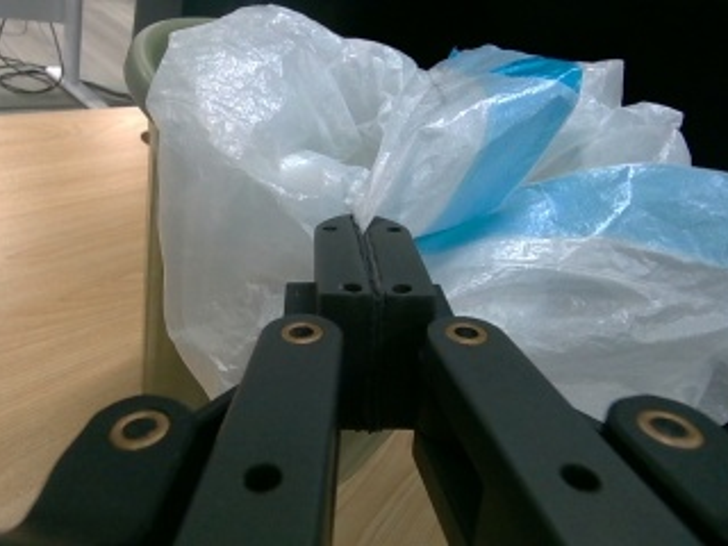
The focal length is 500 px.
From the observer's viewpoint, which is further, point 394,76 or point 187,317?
point 394,76

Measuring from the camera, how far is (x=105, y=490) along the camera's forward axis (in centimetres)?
4.9

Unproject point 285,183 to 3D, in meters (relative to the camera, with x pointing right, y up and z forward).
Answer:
(-0.021, 0.024, 0.129)

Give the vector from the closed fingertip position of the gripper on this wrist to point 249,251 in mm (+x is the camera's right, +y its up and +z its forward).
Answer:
(-27, 1, 21)

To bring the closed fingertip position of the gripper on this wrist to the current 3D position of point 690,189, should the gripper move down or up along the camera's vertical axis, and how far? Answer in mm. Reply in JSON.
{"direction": "up", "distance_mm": 24}

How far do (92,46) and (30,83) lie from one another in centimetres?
59.8

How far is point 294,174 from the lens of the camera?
13.2 centimetres

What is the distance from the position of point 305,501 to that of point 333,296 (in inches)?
1.66

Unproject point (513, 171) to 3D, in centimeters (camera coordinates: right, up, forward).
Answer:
(4.4, 3.0, 15.1)

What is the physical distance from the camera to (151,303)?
9.43 inches

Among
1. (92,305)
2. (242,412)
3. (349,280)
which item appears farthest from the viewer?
(92,305)

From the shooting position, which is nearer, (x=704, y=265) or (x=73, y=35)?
(x=704, y=265)

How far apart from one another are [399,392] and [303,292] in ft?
0.090

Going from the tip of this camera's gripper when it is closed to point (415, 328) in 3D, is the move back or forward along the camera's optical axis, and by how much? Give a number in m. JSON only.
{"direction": "back", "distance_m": 0.020}

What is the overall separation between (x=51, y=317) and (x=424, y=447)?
1.016 feet

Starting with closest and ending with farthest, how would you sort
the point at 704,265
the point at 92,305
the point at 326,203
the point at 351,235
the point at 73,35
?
the point at 351,235, the point at 326,203, the point at 704,265, the point at 92,305, the point at 73,35

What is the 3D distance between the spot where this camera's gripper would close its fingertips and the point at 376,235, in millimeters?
9

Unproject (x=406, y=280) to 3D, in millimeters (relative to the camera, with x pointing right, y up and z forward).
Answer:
(8, -1, 92)

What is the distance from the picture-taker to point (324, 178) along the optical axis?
135 mm

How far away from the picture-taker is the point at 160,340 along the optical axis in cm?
24.0

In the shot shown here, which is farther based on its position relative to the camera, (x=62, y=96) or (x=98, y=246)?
(x=62, y=96)

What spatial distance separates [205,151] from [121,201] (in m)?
0.357

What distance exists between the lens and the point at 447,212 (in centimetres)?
14.3

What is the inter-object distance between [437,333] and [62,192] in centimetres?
43.5

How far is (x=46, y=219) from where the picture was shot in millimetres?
375

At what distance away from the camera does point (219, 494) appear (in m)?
0.048

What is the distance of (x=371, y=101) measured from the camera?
164 millimetres
